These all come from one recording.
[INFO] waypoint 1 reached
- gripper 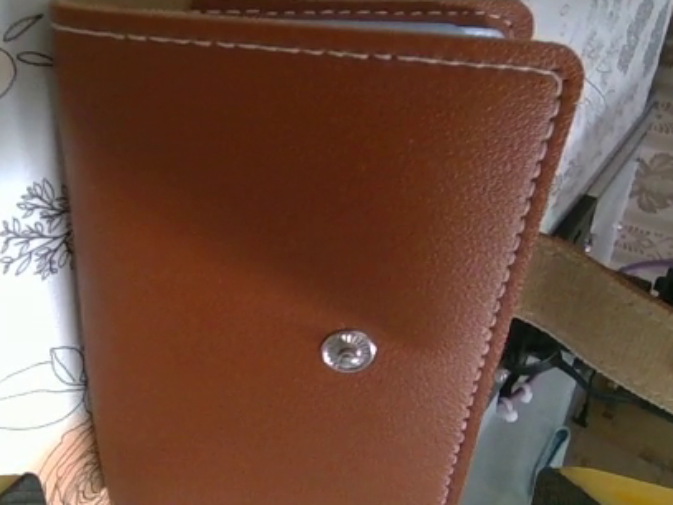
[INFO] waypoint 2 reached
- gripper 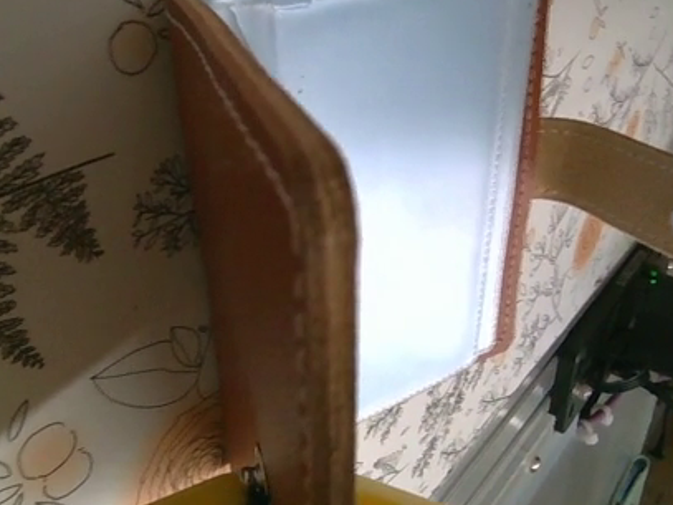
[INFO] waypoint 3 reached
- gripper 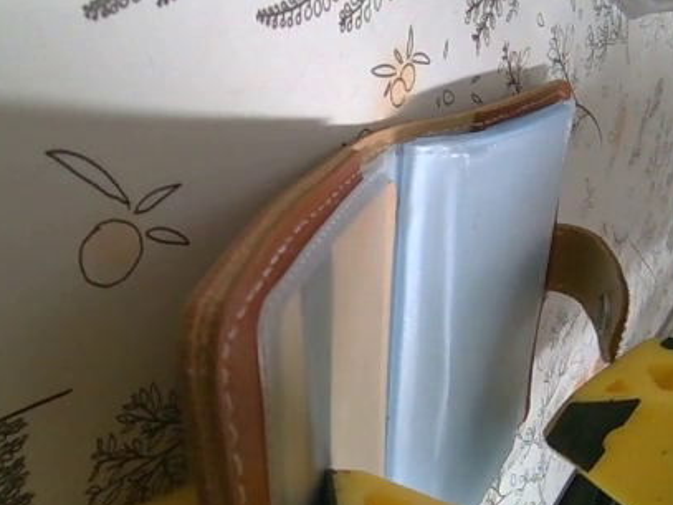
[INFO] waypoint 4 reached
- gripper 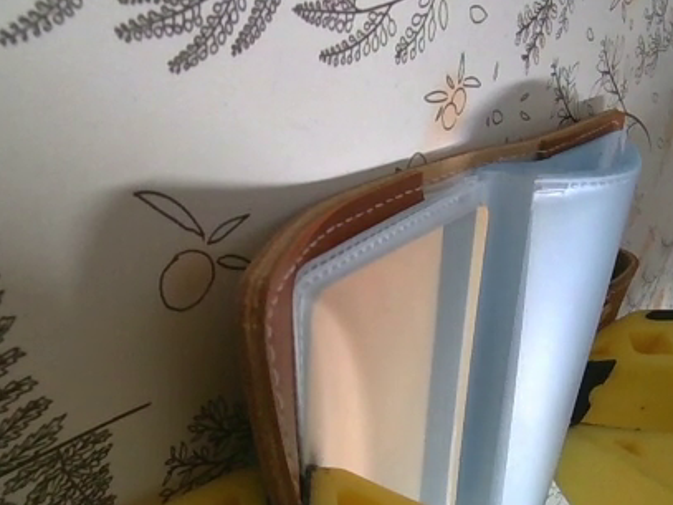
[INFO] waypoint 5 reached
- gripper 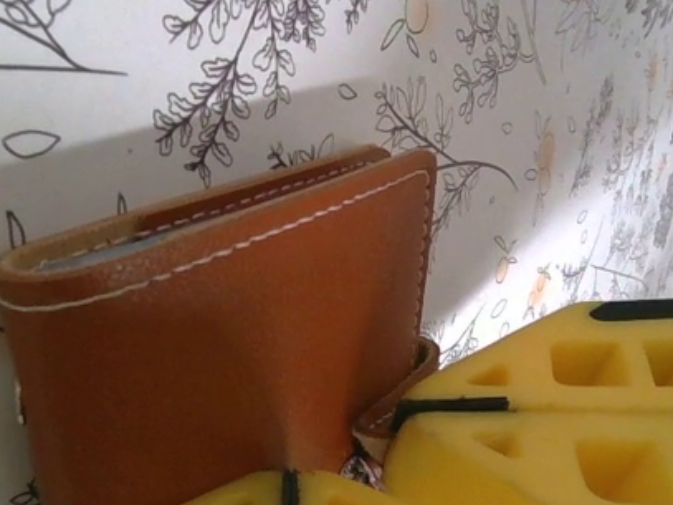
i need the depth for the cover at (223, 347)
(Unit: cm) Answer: About 7.7 centimetres from the camera.
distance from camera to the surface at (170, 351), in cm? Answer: About 7.1 centimetres from the camera.
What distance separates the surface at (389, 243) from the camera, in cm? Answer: Around 10.1 centimetres.
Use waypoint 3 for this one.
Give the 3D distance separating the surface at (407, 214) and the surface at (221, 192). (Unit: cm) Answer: They're about 4.2 centimetres apart.
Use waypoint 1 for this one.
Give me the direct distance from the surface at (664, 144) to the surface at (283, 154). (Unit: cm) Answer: The distance is about 67.7 centimetres.
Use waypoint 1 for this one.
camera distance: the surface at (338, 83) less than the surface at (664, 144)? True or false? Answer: true
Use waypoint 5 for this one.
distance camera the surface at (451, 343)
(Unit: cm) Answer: Depth: 17.4 centimetres.
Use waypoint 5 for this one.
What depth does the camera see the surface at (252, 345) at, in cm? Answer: Around 8.1 centimetres.
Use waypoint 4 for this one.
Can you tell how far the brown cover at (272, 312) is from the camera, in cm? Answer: Roughly 7.3 centimetres from the viewpoint.
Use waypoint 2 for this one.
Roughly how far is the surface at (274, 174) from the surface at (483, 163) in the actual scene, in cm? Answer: Somewhere around 9.1 centimetres.
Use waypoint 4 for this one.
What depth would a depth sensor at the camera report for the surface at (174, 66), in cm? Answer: I'd estimate 6.9 centimetres.
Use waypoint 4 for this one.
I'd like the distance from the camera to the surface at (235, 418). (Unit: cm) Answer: 9.2 centimetres or so.
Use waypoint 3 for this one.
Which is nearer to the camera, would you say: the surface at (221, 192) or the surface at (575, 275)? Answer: the surface at (221, 192)
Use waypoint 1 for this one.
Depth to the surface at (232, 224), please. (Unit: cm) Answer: It's roughly 9.9 centimetres from the lens.
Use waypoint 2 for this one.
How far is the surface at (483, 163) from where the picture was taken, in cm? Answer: That's 13.4 centimetres.
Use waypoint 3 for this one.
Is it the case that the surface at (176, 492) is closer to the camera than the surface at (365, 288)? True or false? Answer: true
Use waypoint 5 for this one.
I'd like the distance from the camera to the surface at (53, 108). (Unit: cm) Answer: It's 7.0 centimetres away.
